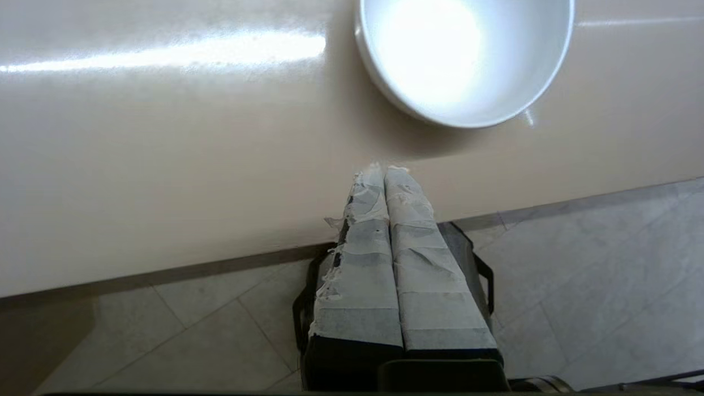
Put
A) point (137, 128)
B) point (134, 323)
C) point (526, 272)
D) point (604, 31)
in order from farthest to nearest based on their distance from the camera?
point (526, 272), point (134, 323), point (604, 31), point (137, 128)

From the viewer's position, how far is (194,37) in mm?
209

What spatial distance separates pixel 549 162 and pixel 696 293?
1.928 metres

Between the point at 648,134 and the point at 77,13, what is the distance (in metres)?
0.397

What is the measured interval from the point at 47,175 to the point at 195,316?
104.8 centimetres

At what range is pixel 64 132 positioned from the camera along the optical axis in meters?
0.202

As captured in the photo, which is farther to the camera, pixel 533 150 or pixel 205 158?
pixel 533 150

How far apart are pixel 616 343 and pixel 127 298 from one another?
6.076 ft

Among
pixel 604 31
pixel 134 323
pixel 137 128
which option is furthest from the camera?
pixel 134 323

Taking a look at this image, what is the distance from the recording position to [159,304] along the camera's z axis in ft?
3.606

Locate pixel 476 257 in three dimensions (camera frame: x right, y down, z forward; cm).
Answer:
(36.4, 17.5, 107.9)

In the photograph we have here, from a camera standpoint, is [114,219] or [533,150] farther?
[533,150]

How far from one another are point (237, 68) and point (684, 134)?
350 mm

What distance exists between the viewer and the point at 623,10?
269mm

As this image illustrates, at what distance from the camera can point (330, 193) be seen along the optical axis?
9.41 inches

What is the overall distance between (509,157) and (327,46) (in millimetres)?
148

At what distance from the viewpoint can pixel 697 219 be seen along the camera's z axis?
1513 mm

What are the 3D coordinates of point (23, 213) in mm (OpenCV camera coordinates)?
(-183, 9, 203)

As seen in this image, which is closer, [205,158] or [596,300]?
[205,158]

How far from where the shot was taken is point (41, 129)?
19.9cm

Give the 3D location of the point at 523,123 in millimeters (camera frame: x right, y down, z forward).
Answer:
(123, -53, 263)

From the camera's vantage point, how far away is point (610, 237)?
1.431 meters

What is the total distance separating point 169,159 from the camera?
0.706ft
